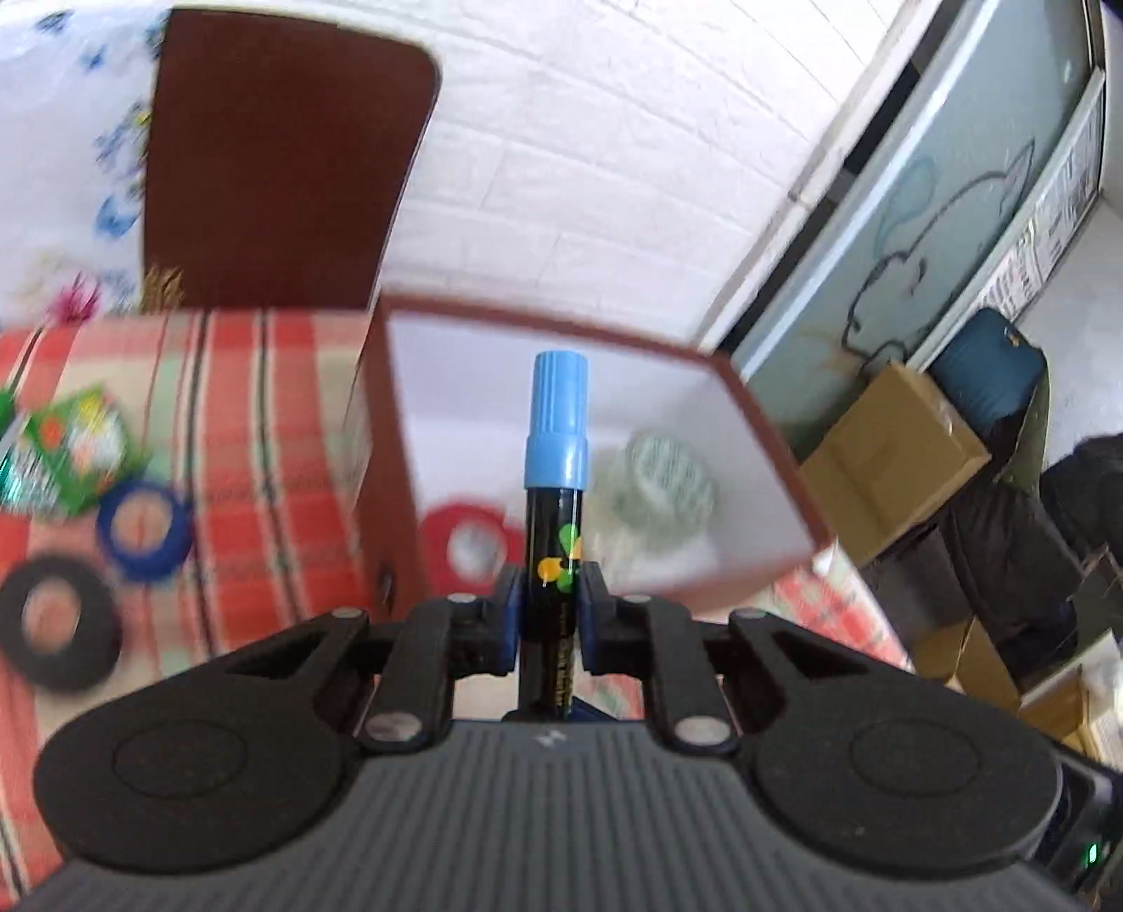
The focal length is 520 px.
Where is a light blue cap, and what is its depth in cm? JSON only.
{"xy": [553, 435], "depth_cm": 12.6}
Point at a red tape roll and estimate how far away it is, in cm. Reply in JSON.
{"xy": [462, 539], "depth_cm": 30.2}
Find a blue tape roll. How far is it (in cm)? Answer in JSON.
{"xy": [142, 530], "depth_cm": 21.6}
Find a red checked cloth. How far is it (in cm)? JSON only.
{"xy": [280, 435], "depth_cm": 30.9}
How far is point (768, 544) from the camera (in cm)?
36.4
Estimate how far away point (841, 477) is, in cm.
116.1
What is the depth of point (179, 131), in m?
0.239
